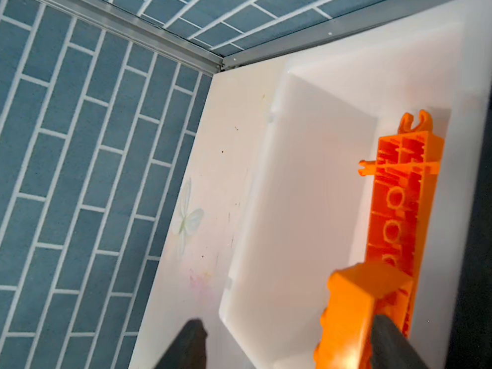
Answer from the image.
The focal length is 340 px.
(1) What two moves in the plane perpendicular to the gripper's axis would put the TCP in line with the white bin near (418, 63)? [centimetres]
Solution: Right by 6 centimeters, up by 5 centimeters
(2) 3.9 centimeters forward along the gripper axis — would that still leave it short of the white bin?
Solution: Yep
